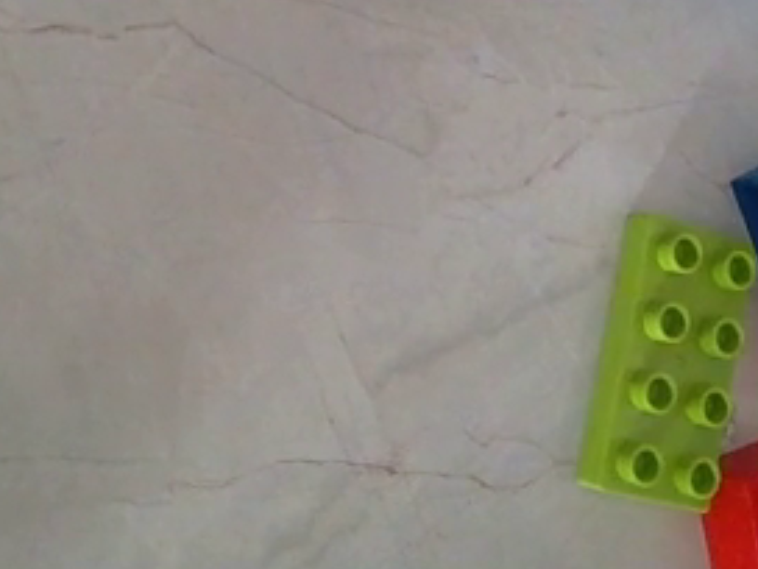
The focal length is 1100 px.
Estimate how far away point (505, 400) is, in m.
0.243
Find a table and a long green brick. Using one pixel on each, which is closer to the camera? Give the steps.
Table: at (68, 168), depth ≈ 21.1 cm
Long green brick: at (675, 361), depth ≈ 25.0 cm
Compare the depths: 21.1 < 25.0
Answer: table
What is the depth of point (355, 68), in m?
0.236
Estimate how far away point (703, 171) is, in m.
0.271
